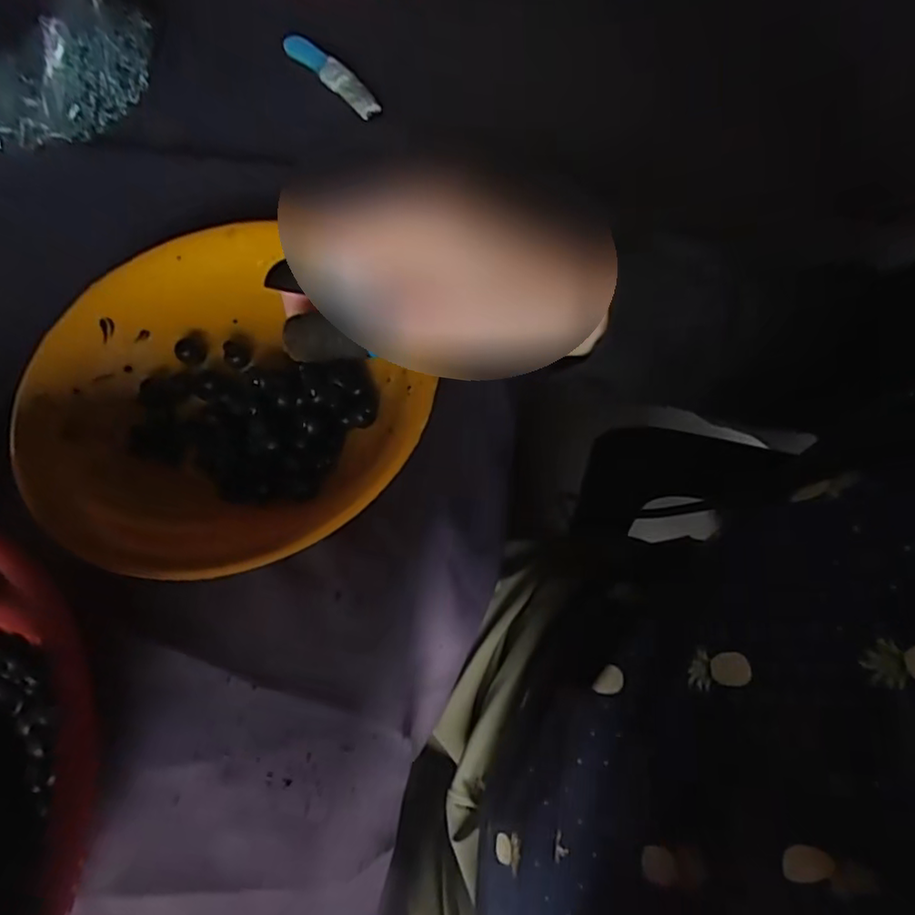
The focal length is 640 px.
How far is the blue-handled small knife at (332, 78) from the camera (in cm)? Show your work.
Opposite edges: (287, 35), (380, 114)
Physical span across the line of sight: about 11.2 cm
Apparent span = sqrt((380 - 287)^2 + (114 - 35)^2) = 122 px
Depth = focal length * physical span / apparent span = 640 * 11.2 / 122 = 58.8 cm
